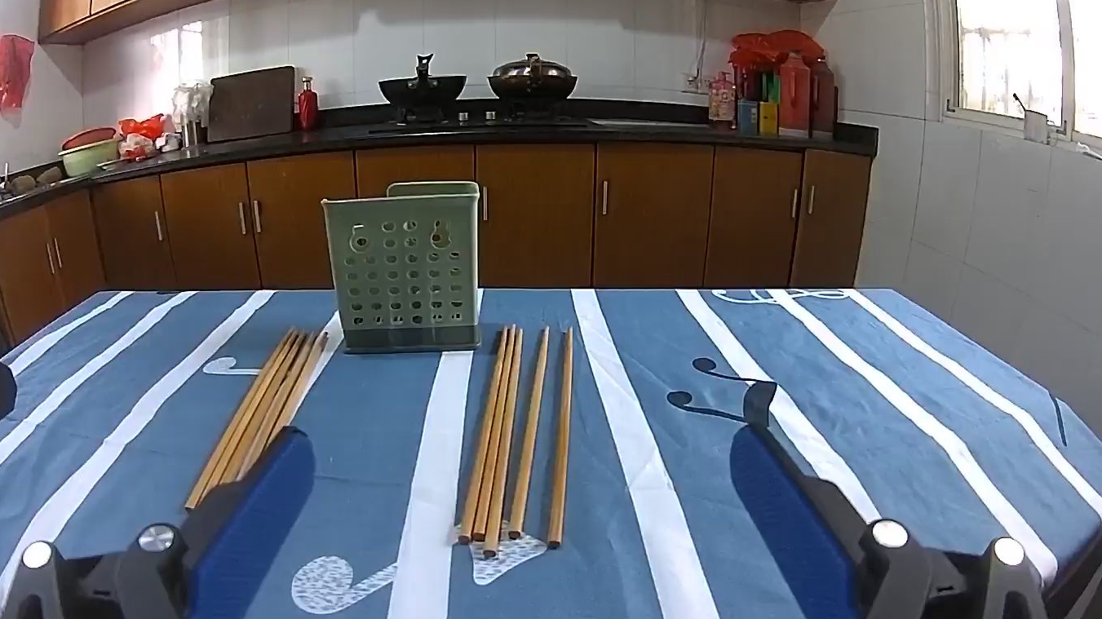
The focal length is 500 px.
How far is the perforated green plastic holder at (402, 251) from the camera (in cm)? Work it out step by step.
Real span ~ 12.7 cm
Edge pixels: (332, 269), (477, 264)
Span in pixels = sqrt((477 - 332)**2 + (269 - 264)**2) = 145 px
Depth = focal length * real span / span in pixels = 500 * 12.7 / 145 = 43.8 cm
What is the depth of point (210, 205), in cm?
145.4
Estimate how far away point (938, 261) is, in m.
1.318
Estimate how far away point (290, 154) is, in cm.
143.5
